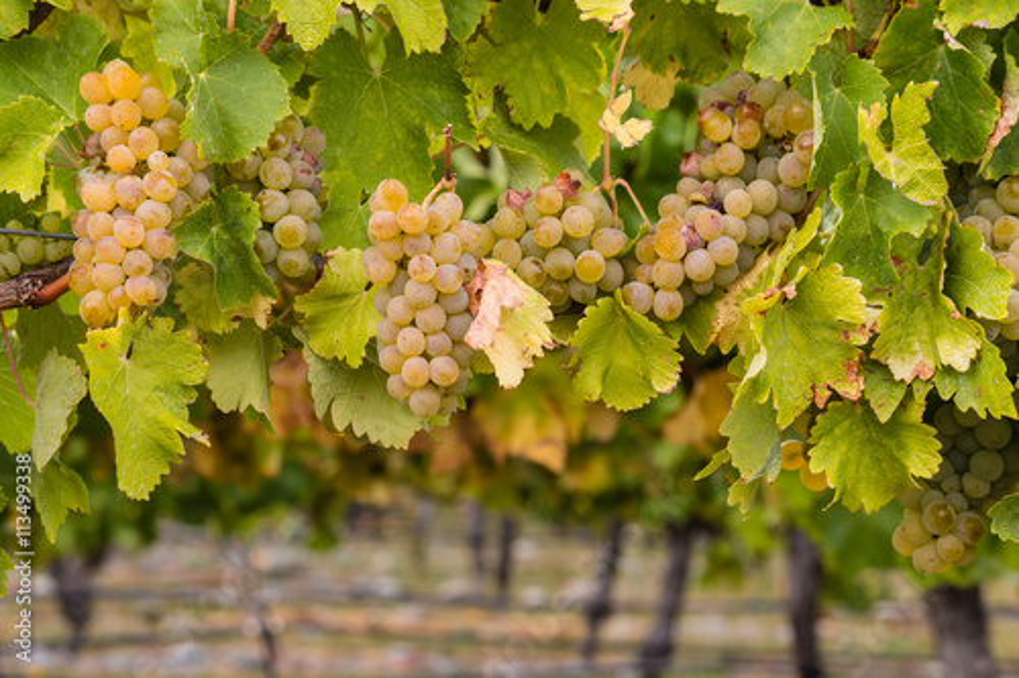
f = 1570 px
Operator: What's the 3D distance the green grape leaf @ 145,396 to pixel 746,428? Tell me briefly.
Robot: Close to 0.298 meters.
Operator: I'm checking: the grape bunch @ 131,192 further than 0.3 meters from the camera? (Y/N)
Robot: Y
Operator: Report the depth value at the vine stem @ 608,137. Tell me briefly.
Robot: Somewhere near 0.821 meters.
Operator: Is the separation between the green grape leaf @ 145,396 and the camera under 1.2 meters? (Y/N)
Robot: Y
